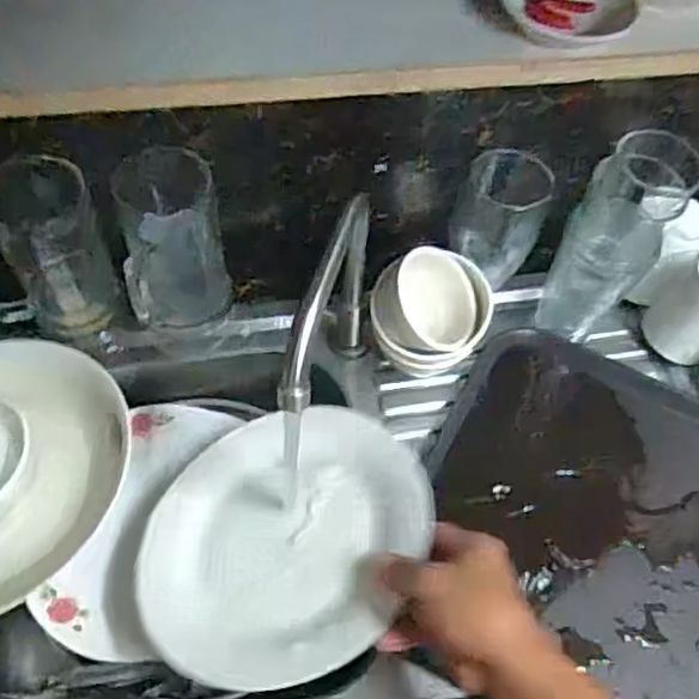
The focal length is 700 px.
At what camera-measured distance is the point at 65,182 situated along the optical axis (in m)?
0.59

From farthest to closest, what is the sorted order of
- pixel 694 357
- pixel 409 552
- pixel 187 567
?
pixel 694 357 → pixel 187 567 → pixel 409 552

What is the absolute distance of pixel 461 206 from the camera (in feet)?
2.35

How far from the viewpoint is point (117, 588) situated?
652mm

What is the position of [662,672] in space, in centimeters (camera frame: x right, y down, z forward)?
(25.7, 26.5, 57.8)

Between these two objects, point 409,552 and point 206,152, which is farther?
point 206,152

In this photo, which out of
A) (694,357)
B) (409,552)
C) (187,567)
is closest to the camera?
(409,552)

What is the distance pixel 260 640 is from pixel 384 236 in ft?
1.31

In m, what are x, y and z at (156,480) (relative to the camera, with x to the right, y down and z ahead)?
(-0.191, 0.129, 0.695)

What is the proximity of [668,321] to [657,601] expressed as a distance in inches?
11.09

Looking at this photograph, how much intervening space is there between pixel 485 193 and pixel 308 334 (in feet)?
1.08

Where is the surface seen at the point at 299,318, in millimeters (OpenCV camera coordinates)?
(-33, -20, 466)

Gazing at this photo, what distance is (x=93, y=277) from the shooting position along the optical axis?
0.64 meters

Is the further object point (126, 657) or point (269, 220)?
point (269, 220)

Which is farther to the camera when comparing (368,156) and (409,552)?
(368,156)

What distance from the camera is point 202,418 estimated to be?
28.27 inches

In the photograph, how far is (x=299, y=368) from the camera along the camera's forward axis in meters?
0.46

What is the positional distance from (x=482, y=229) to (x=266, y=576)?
40.0 cm

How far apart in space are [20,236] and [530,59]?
1.410 feet

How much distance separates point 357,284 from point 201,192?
0.16 metres

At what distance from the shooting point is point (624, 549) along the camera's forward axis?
634 millimetres

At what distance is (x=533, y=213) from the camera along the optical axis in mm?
704

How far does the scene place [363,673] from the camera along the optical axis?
0.58 meters
